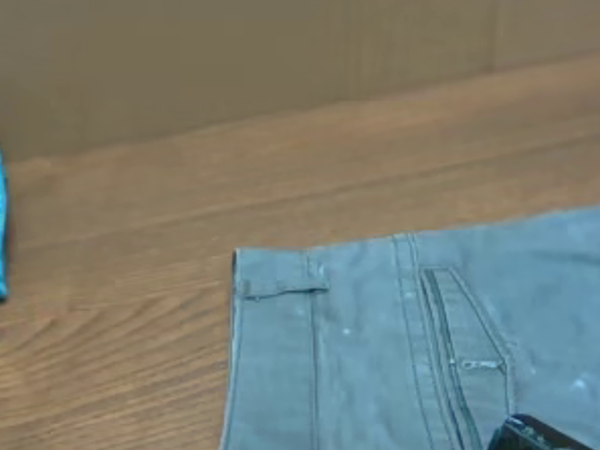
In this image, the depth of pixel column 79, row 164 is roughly 56.7 centimeters.
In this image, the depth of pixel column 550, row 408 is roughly 32.2 centimeters.
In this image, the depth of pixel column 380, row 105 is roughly 62.9 centimeters.
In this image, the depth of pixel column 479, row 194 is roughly 48.4 centimeters.
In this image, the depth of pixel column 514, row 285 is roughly 39.7 centimeters.
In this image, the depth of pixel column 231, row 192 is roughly 50.7 centimeters.
